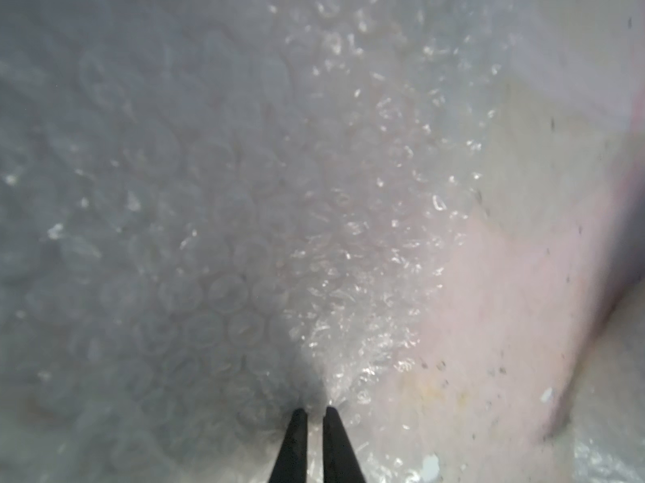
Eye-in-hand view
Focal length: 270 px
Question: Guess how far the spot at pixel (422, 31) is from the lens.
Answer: 83 millimetres

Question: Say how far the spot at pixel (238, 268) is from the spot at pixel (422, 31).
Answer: 83 millimetres

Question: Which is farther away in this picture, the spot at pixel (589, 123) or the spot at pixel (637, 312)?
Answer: the spot at pixel (637, 312)

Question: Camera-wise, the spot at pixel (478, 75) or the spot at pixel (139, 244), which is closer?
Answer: the spot at pixel (139, 244)

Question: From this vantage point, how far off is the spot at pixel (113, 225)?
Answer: 58 millimetres

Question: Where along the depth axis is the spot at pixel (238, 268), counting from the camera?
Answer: 71 millimetres

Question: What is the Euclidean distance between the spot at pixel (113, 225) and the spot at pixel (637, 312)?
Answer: 278 millimetres

